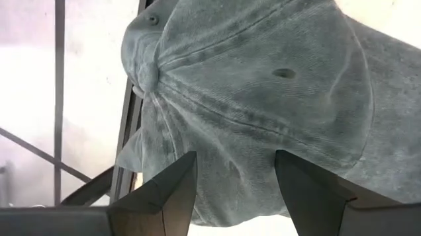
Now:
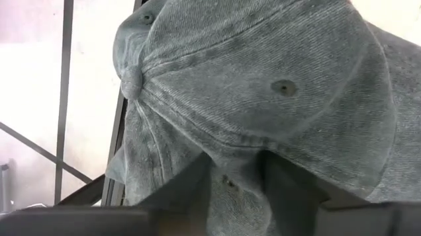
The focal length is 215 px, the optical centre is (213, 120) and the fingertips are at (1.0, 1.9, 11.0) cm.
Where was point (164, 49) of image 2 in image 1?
[177, 46]
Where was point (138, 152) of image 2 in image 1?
[154, 140]
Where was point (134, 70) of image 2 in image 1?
[150, 65]
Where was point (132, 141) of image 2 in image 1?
[148, 130]
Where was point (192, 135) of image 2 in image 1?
[203, 117]
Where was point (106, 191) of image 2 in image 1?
[116, 182]
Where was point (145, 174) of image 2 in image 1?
[161, 159]
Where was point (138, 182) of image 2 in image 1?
[154, 166]
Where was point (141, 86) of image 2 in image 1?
[158, 79]
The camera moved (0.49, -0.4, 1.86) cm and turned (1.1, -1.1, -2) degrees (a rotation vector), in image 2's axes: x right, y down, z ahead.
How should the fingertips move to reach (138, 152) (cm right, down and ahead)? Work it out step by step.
In image 1: (154, 140)
Lens distortion: small
Corrected for the turn = (154, 140) rotated by (-1.1, 1.1, 2) degrees = (158, 142)
Shift in x = 158 − 138 = 20 px
Pixels from centre = 158 − 213 = -55 px
Depth = (focal length × move right − pixels from centre × move ahead) ÷ shift = (215 × 0.49 − (-55) × 1.86) ÷ 20 = (105.35 − (-102.3)) ÷ 20 = 207.65 ÷ 20 = 10.4 cm
Right of the camera = (x − centre x) × depth ÷ focal length = (138 − 213) × 10.4 ÷ 215 = -3.6 cm
Down from the camera = (y − centre y) × depth ÷ focal length = (152 − 120) × 10.4 ÷ 215 = 1.5 cm
Offset = (right, down, depth) − fingertips = (-3.6, 1.5, 10.4) − (1.0, 1.9, 11.0) = (-4.6, -0.4, -0.6) cm
Between the fingers? maybe
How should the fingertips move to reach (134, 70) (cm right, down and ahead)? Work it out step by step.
In image 1: (150, 65)
Lens distortion: small
Corrected for the turn = (150, 65) rotated by (-1.1, 1.1, 2) degrees = (157, 68)
Shift in x = 157 − 134 = 23 px
Pixels from centre = 157 − 213 = -56 px
Depth = (focal length × move right − pixels from centre × move ahead) ÷ shift = (215 × 0.49 − (-56) × 1.86) ÷ 23 = (105.35 − (-104.16)) ÷ 23 = 209.51 ÷ 23 = 9.1 cm
Right of the camera = (x − centre x) × depth ÷ focal length = (134 − 213) × 9.1 ÷ 215 = -3.3 cm
Down from the camera = (y − centre y) × depth ÷ focal length = (70 − 120) × 9.1 ÷ 215 = -2.1 cm
Offset = (right, down, depth) − fingertips = (-3.3, -2.1, 9.1) − (1.0, 1.9, 11.0) = (-4.3, -4.0, -1.9) cm
Between the fingers? no
